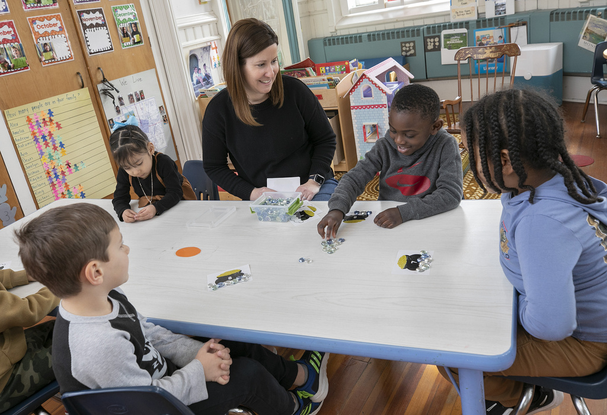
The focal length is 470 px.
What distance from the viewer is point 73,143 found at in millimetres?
3291

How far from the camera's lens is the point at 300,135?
83.0 inches

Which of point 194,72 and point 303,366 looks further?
point 194,72

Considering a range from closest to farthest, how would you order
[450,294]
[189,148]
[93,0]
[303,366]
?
[450,294]
[303,366]
[93,0]
[189,148]

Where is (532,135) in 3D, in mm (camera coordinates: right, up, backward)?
(468, 148, -962)

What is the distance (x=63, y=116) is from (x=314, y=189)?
217 centimetres

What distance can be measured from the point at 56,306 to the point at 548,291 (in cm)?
129

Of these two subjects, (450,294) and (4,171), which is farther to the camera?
(4,171)

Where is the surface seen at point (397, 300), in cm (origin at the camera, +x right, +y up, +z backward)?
(22, -21, -108)

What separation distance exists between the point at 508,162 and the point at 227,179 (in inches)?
54.8

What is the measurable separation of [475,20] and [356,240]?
404 cm

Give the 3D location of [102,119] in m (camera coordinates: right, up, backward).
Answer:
(-1.51, 0.66, -3.52)

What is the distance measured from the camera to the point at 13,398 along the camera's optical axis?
1.27 meters

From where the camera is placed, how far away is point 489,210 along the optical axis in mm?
1455

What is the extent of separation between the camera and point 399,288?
112cm

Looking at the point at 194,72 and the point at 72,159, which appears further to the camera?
the point at 194,72

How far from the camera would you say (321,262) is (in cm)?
130

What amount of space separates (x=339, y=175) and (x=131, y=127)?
2050 mm

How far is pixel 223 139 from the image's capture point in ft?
6.86

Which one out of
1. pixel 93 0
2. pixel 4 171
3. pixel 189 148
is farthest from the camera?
pixel 189 148

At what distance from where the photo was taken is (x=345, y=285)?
1169mm

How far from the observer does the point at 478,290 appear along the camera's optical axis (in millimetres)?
1067

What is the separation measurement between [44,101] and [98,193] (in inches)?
29.5
